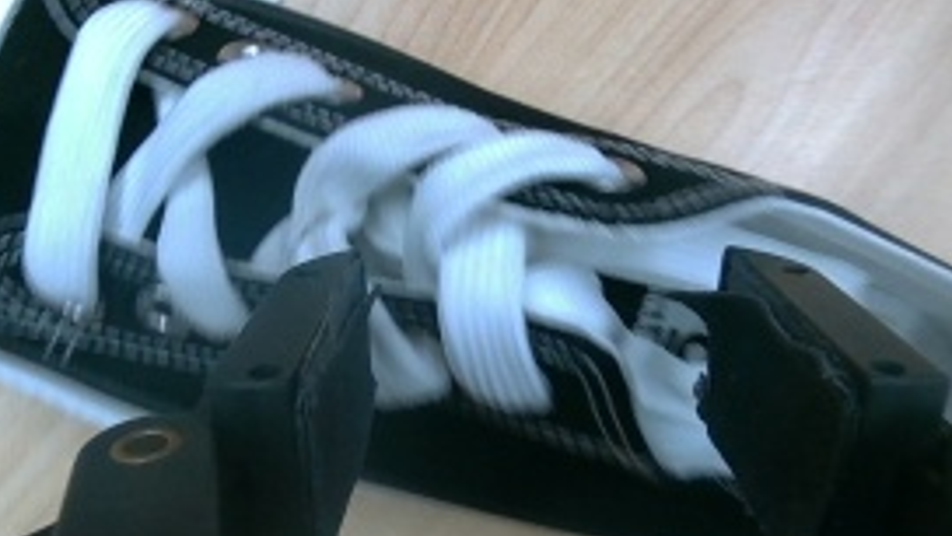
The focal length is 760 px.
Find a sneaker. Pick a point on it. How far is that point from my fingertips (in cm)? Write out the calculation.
Where the fingertips would meet: at (561, 343), depth ≈ 11.2 cm
Sneaker: at (92, 138), depth ≈ 14.8 cm
Ahead = object depth − fingertip depth = 14.8 − 11.2 = 3.6 cm
Right of the fingertips ≈ -8.8 cm
Down from the fingertips ≈ -3.9 cm
Distance = √(ahead² + right² + down²) = √(3.6² + (-8.8)² + (-3.9)²) = 10.3 cm
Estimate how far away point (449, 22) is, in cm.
17.5
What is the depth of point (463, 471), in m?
0.165
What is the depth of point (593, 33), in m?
0.178
